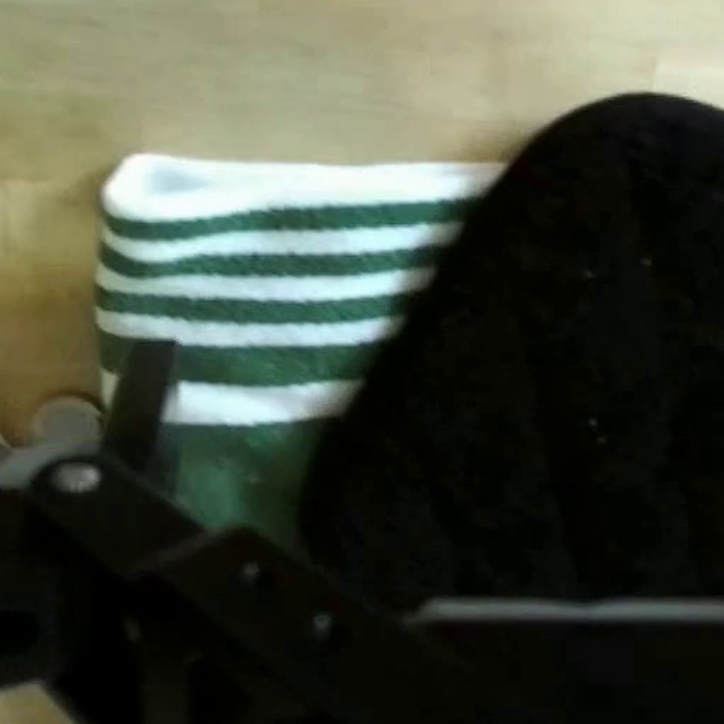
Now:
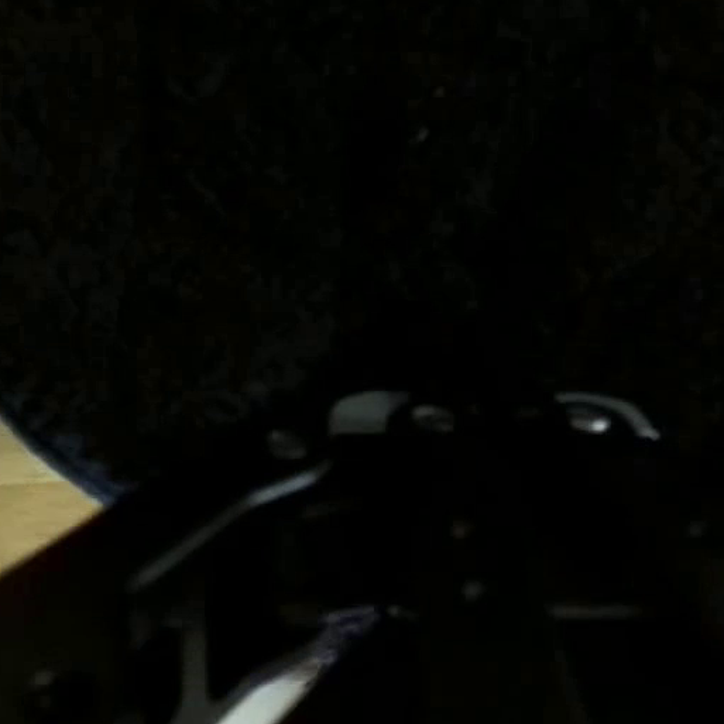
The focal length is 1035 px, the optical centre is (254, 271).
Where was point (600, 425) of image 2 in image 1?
on the gripper
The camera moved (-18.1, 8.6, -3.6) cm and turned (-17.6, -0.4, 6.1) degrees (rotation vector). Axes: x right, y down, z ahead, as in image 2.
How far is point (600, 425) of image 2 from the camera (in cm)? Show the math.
In image 1: it moves with the camera, so can't triangulate
Estimated depth ≈ 12.7 cm
